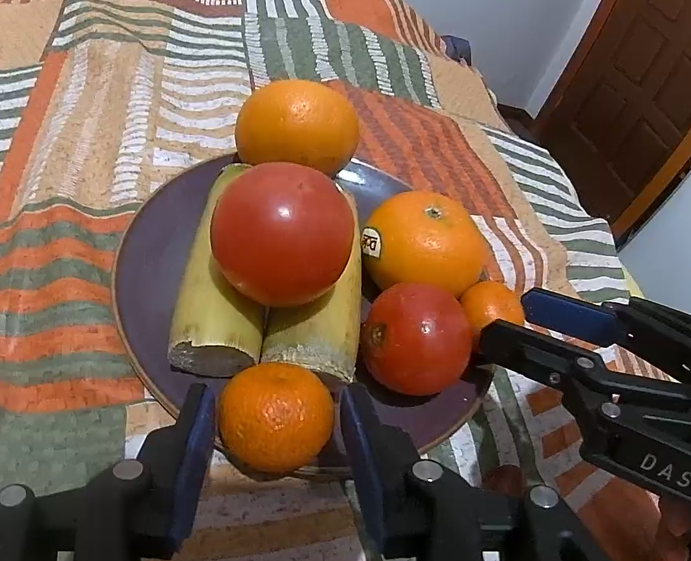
From where the camera stands, is the point at (280, 538) or the point at (568, 331) closer?

The point at (280, 538)

Is the point at (287, 155) more remote from the camera than the point at (600, 166)?

No

Which is closest to the camera between the point at (418, 244) and the point at (113, 19)?

The point at (418, 244)

distance from camera to the point at (321, 246)? (Unit: cm) Round it.

Around 12 centimeters

I'd like to know the distance between the point at (568, 331) and the point at (418, 244). (Unit: cm) Round it.

Around 9 centimeters

